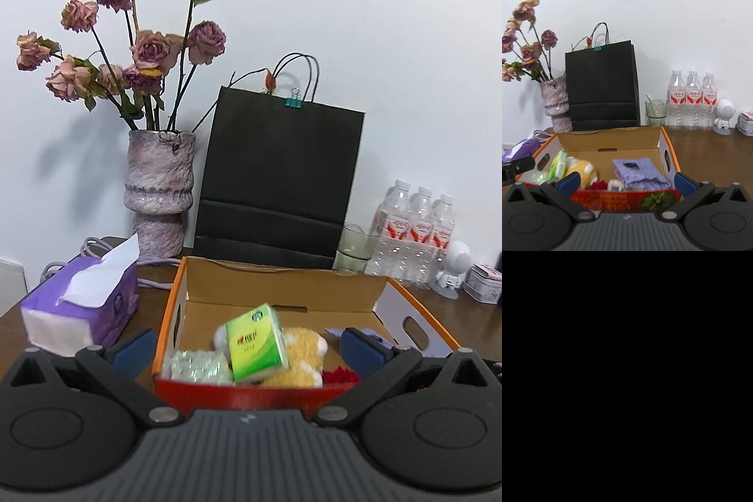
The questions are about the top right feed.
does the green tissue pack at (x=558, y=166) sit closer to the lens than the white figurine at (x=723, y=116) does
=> Yep.
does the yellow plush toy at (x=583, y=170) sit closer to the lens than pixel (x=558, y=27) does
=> Yep.
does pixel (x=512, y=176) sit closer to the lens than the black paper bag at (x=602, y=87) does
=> Yep.
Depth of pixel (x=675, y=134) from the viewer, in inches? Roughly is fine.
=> 20 inches or so.
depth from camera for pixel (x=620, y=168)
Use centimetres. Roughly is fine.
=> About 27 centimetres from the camera.
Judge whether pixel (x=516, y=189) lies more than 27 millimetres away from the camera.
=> Yep.
